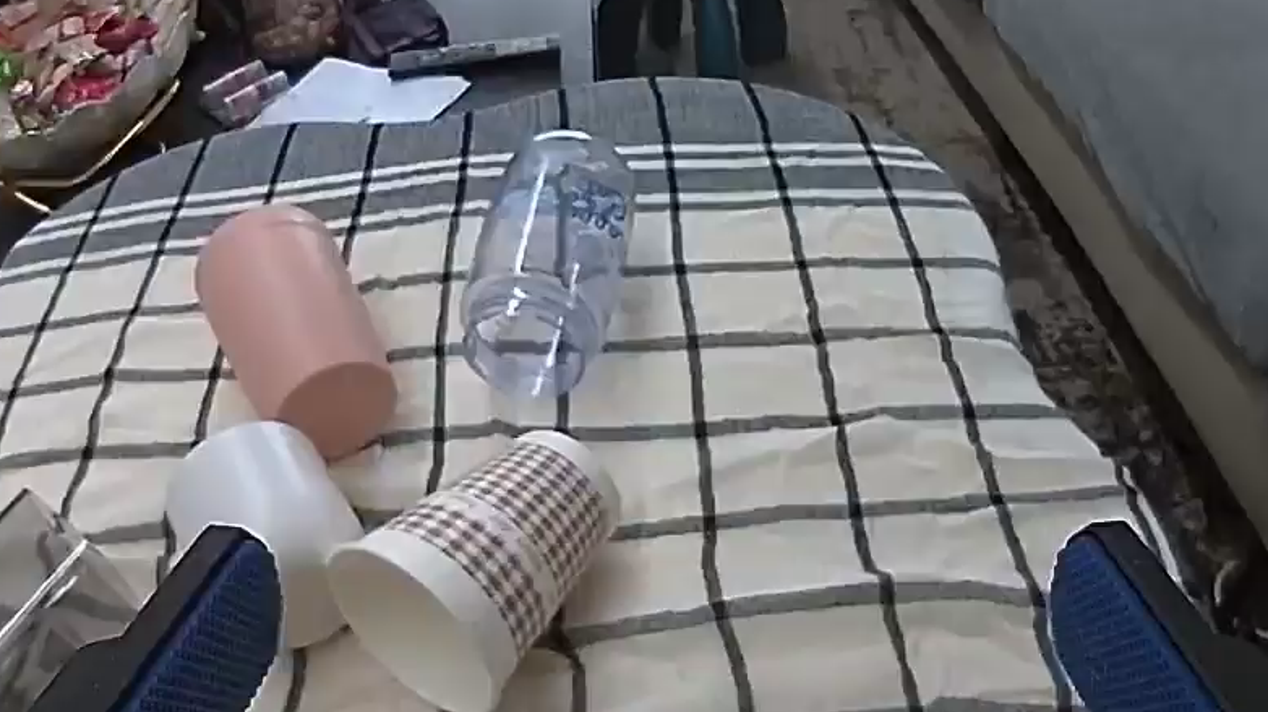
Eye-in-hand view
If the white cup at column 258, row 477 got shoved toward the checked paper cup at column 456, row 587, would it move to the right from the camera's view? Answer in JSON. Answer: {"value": "yes"}
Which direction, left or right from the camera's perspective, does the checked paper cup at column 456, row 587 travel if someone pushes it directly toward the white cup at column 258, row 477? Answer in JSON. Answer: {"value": "left"}
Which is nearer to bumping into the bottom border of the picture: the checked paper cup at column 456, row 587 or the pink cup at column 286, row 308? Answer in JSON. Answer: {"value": "the checked paper cup"}
